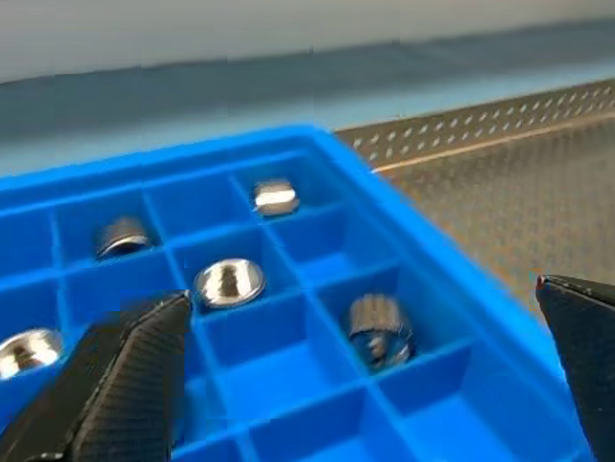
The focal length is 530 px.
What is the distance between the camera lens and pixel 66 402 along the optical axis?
0.064 meters

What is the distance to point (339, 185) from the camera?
287 millimetres

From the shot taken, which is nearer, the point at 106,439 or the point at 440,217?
the point at 106,439

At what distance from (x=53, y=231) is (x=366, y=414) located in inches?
6.70

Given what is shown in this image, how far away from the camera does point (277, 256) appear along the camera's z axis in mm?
253

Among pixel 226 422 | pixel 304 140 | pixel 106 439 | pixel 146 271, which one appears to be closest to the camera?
pixel 106 439

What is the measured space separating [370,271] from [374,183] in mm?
53

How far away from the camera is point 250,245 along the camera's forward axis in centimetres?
26.5

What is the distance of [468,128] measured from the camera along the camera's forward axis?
44.8 cm

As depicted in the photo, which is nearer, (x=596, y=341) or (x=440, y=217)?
(x=596, y=341)

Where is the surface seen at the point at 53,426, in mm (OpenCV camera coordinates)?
(-30, 23, 61)

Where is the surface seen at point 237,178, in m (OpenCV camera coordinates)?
(-0.039, -0.029, 0.295)

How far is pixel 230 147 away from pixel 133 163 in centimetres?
5.2

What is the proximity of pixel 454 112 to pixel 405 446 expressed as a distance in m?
0.326

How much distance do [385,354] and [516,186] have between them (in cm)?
23.7

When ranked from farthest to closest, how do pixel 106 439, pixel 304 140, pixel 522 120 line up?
pixel 522 120 > pixel 304 140 > pixel 106 439

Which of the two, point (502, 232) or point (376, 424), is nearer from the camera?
point (376, 424)

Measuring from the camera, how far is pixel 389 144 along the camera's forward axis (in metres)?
0.423

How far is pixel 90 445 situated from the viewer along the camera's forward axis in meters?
0.063

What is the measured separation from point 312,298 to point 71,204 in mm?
128

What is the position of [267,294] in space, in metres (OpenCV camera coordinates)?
(-0.020, 0.032, 0.265)

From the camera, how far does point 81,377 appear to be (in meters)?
0.068

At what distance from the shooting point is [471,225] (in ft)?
1.176
